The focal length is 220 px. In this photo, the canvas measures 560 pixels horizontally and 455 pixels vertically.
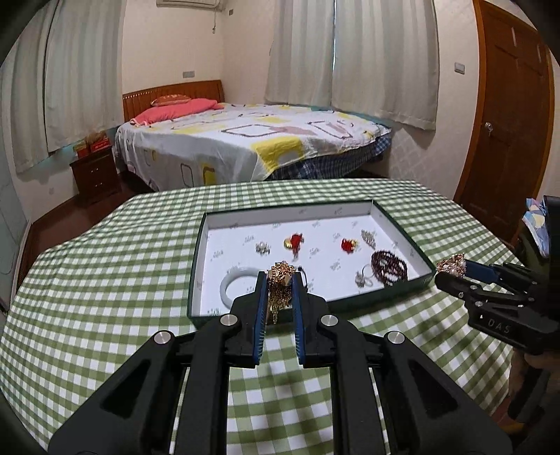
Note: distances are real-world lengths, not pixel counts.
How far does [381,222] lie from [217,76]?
3.005 meters

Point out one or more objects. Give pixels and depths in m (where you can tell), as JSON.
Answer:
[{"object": "wooden door", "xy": [508, 123]}, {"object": "gold chain necklace", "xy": [279, 291]}, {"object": "nightstand", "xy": [95, 172]}, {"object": "green tray", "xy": [196, 266], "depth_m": 0.269}, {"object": "bed", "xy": [252, 140], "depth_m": 0.648}]

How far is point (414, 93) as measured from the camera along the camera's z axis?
45.18 inches

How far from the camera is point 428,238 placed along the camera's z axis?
36.2cm

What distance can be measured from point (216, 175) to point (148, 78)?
2170mm

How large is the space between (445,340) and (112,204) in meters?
2.135

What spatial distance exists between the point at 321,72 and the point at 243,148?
150.8 centimetres

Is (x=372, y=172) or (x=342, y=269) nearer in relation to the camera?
(x=342, y=269)

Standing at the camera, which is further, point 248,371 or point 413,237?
point 413,237

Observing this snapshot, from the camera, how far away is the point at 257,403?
5.99 inches

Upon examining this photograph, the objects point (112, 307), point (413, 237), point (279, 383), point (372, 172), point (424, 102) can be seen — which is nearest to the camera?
point (279, 383)

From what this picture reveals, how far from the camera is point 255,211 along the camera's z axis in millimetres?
378

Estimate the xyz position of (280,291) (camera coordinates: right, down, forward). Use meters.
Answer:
(0.000, 0.038, 0.122)

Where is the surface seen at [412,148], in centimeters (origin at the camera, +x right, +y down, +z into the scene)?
(108.2, -63.0, 144.5)

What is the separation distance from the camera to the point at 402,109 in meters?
1.304

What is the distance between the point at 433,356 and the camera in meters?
0.173

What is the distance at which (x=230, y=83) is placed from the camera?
2.328 metres

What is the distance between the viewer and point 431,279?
0.252 metres
